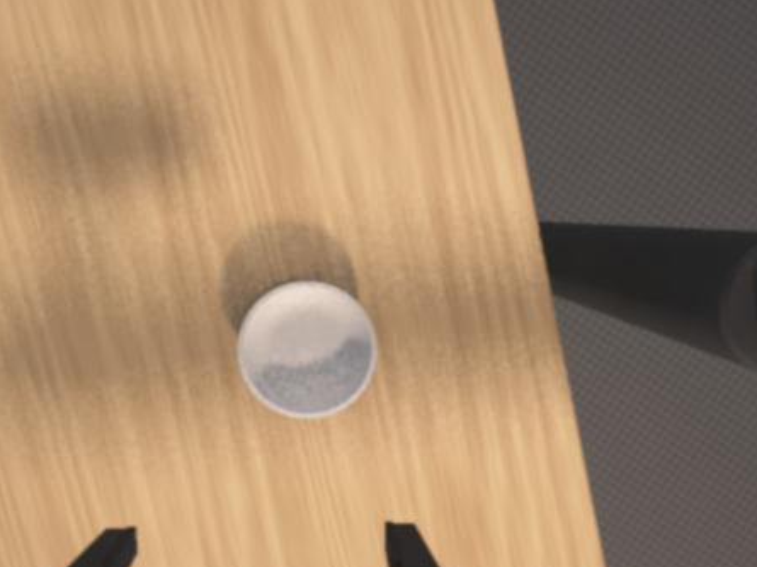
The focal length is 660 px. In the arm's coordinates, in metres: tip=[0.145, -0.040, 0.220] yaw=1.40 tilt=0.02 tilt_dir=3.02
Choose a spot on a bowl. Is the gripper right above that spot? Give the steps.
Bowl: at (307, 349)
Going straight down, the gripper lands at: (302, 337)
Error right in the image ≈ 0.003 m
Error up in the image ≈ -0.008 m
Image right, in the arm's axes = (cos(yaw), sin(yaw)) = (cos(1.40), sin(1.40)) = (0.170, 0.985)
Image up, in the arm's axes = (-sin(yaw), cos(yaw)) = (-0.985, 0.170)
Move = error right · image right + error up · image up = 0.003 · (0.170, 0.985) + (-0.008) · (-0.985, 0.170) = (0.008, 0.002) m
Target = tip + move = (0.145, -0.040) + (0.008, 0.002) = (0.153, -0.038) m
Length of the move = √(0.008² + 0.002²) = 0.008 m
Lined up (within 0.02 m)? 0.008 < 0.02, so yes
